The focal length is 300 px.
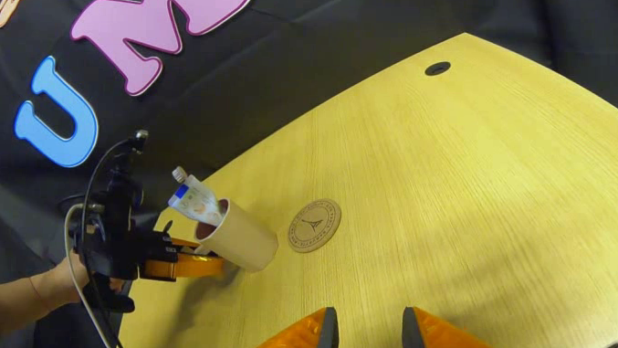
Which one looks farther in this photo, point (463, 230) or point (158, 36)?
point (158, 36)

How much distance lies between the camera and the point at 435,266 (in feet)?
0.81

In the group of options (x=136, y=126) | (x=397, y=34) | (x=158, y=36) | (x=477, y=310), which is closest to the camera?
(x=477, y=310)

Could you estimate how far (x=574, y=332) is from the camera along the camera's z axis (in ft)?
0.38

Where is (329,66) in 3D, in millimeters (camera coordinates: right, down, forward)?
(40, -279, 628)

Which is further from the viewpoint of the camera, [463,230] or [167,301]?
[167,301]

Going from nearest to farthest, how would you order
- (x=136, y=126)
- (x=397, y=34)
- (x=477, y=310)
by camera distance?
(x=477, y=310) < (x=397, y=34) < (x=136, y=126)

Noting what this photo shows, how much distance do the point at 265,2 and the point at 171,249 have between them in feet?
1.73

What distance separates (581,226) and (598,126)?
0.529 feet

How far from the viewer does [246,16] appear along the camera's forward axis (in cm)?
51.5

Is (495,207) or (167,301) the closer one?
(495,207)

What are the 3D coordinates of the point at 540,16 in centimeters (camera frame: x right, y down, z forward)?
(55.9, -47.7, 46.5)

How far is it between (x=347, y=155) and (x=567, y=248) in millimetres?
361

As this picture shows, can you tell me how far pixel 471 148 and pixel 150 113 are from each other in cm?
69.8

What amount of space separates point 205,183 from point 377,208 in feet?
2.02

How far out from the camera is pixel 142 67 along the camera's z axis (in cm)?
54.9

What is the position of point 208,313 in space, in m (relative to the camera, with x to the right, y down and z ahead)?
(-0.172, 0.247, 0.402)

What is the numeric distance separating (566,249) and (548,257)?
19 mm

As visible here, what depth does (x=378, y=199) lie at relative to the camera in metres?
0.36

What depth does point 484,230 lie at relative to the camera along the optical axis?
0.782 feet

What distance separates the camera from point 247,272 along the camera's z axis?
416mm

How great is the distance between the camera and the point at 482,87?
1.288 ft

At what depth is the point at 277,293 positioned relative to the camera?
13.71 inches
